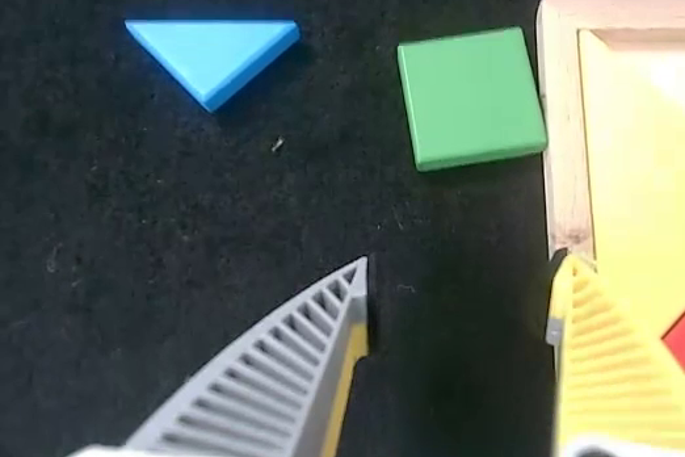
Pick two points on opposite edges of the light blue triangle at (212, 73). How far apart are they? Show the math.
Actual size: about 2.6 cm
Edges: (212, 20), (212, 110)
Size in pixels = 110 - 20 = 90 px
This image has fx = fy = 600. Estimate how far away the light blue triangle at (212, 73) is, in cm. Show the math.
Depth = focal length * actual size / size in pixels = 600 * 2.6 / 90 = 17.3 cm
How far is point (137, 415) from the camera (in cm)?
14.7
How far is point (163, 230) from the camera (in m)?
0.158
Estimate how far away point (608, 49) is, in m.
0.165
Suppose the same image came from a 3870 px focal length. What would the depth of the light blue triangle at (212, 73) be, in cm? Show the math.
Depth = focal length * actual size / size in pixels = 3870 * 2.6 / 90 = 111.8 cm
